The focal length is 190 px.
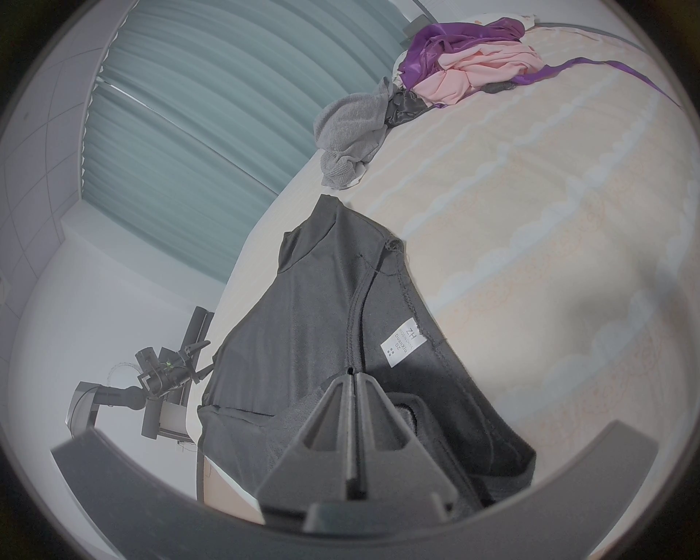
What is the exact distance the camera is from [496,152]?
126 mm

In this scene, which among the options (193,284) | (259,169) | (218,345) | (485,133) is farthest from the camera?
(193,284)

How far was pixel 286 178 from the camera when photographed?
1439 mm

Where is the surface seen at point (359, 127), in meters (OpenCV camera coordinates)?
(0.019, -0.286, 0.298)

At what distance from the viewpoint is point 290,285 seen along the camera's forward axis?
0.283 meters

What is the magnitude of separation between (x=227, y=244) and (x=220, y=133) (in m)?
1.180

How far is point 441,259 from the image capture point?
0.130 metres

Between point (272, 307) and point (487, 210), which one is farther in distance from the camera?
point (272, 307)

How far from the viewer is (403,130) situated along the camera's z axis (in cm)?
28.6

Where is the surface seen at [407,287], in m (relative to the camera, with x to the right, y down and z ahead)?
(0.044, 0.006, 0.139)

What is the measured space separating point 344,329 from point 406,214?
125 millimetres

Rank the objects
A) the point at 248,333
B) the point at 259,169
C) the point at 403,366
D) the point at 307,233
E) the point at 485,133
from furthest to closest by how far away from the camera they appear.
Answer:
the point at 259,169 > the point at 248,333 > the point at 307,233 > the point at 485,133 > the point at 403,366

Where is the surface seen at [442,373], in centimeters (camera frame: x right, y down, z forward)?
(5.2, 5.2, 9.3)

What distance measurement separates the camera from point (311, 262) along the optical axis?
0.855 feet

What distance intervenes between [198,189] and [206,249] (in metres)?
0.788

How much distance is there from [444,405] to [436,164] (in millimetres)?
223

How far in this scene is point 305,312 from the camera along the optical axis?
21.8 cm

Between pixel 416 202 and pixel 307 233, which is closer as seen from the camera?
pixel 416 202

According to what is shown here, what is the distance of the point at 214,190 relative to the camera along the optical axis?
4.623ft

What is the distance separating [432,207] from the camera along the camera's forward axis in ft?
0.514

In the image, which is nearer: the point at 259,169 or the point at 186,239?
the point at 259,169

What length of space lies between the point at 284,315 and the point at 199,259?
8.302ft

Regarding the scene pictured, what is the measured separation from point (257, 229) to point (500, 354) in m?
1.247
